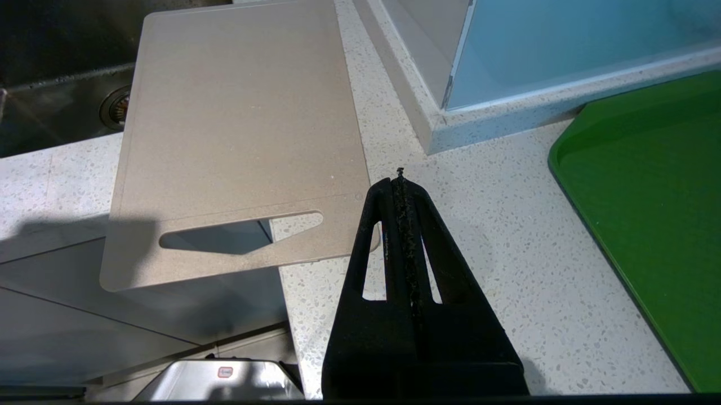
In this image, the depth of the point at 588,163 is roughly 35.8cm.
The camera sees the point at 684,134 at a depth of 37.3cm.
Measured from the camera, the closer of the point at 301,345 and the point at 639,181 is the point at 301,345.
